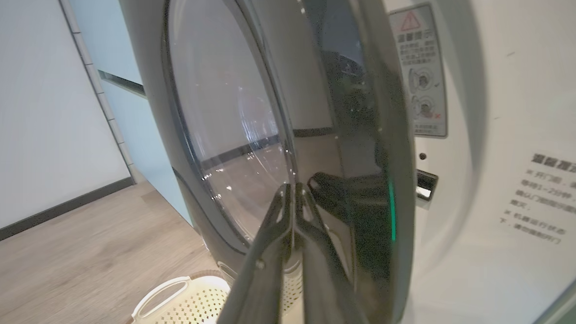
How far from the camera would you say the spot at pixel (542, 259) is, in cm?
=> 13.2 cm
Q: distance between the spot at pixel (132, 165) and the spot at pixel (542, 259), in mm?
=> 1319 mm
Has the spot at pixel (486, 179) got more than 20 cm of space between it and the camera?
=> no
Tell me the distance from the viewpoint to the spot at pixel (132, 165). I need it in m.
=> 1.117 m
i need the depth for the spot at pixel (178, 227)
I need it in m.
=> 0.867 m
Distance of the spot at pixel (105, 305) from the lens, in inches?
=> 24.3 in
